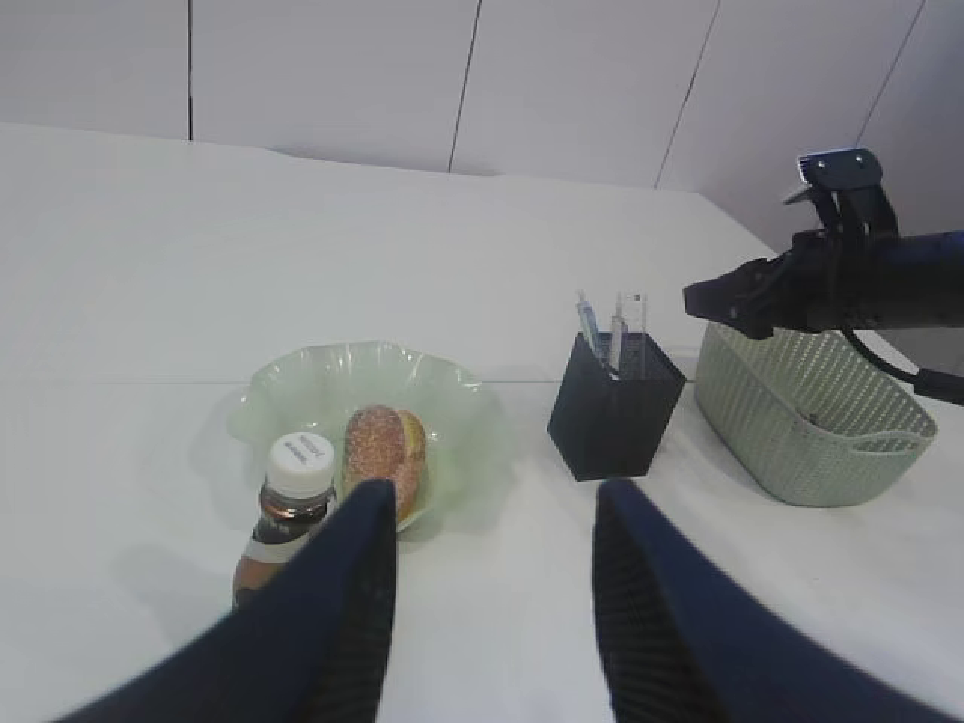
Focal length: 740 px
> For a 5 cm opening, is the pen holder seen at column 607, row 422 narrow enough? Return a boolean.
False
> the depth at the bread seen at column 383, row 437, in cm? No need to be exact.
54 cm.
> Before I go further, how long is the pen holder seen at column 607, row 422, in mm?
135 mm.
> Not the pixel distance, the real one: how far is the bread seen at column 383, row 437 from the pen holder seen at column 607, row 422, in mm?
189 mm.
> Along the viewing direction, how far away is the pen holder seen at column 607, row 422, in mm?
610 mm.
